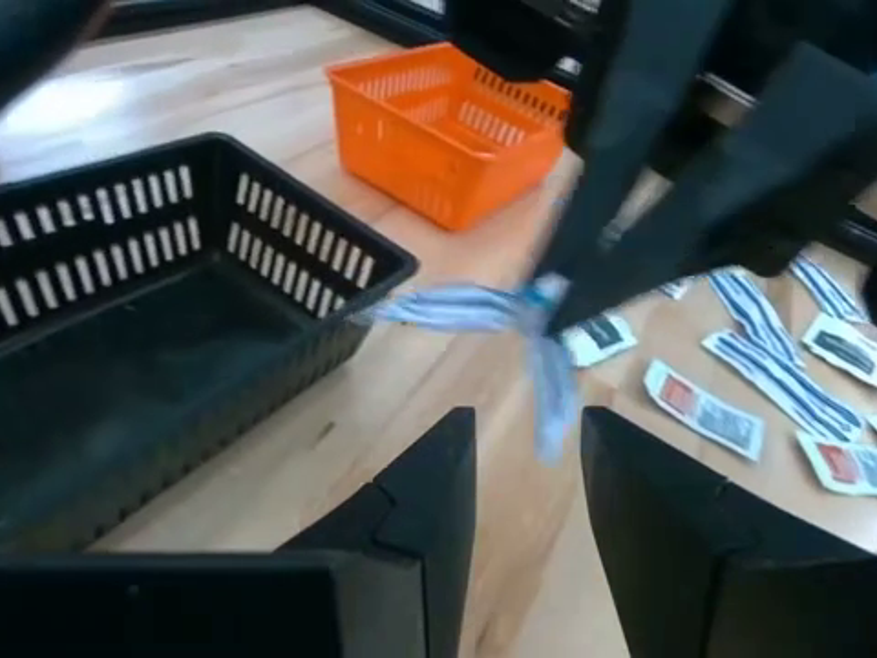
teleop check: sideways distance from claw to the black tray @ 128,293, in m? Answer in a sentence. The sideways correction needed to align the end effector with the black tray @ 128,293 is 0.16 metres to the left.
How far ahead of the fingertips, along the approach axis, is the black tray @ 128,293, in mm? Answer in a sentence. The along-axis distance from the fingertips to the black tray @ 128,293 works out to 141 millimetres.
